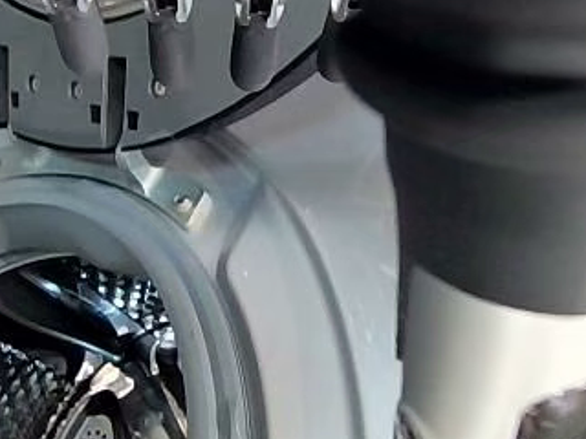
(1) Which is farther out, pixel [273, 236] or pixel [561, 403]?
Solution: pixel [273, 236]
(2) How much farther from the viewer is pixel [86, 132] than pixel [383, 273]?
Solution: 4.8 cm
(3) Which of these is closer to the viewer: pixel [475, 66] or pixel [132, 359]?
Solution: pixel [475, 66]
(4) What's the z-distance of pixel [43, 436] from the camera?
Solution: 69.7 cm
